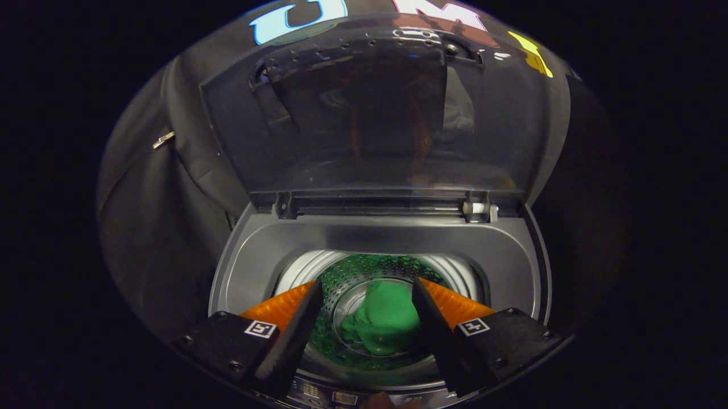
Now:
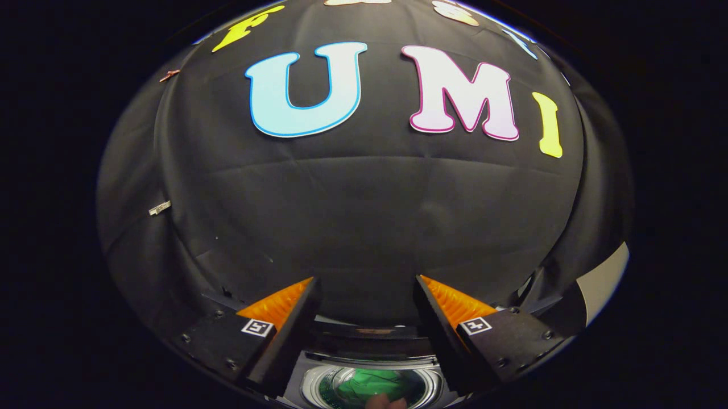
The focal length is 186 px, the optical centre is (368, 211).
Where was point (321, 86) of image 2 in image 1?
[312, 14]
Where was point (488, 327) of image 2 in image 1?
on the gripper
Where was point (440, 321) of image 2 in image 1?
on the gripper
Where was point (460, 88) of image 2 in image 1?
out of view
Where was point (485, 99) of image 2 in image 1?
out of view
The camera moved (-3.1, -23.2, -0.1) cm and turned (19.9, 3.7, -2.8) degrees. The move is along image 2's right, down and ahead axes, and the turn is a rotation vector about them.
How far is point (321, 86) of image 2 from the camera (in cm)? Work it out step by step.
Same point in image 1: (312, 14)
Lens distortion: too large to triangulate
Depth: about 37.2 cm
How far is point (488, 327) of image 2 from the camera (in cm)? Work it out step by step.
Same point in image 1: it moves with the camera, so can't triangulate
Depth: about 5.9 cm
